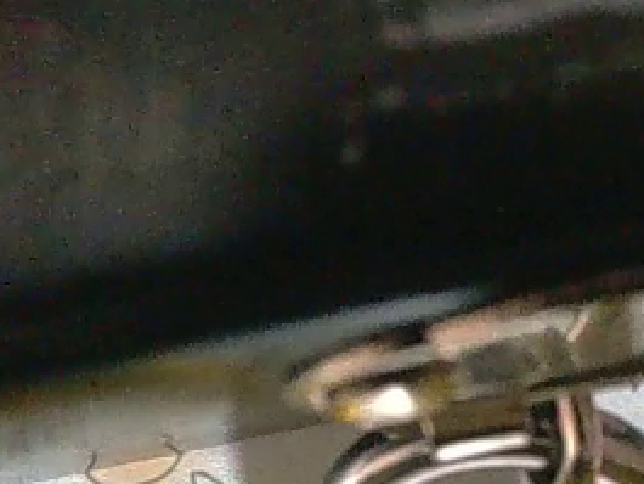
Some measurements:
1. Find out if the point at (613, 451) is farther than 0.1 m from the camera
nope
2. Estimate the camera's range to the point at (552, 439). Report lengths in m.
approx. 0.057 m
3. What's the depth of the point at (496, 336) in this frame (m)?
approx. 0.047 m
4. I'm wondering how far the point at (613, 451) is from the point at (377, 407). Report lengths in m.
approx. 0.019 m
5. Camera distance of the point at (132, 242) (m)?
approx. 0.042 m
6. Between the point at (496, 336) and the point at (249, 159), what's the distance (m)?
approx. 0.016 m
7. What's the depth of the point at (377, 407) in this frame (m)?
approx. 0.052 m
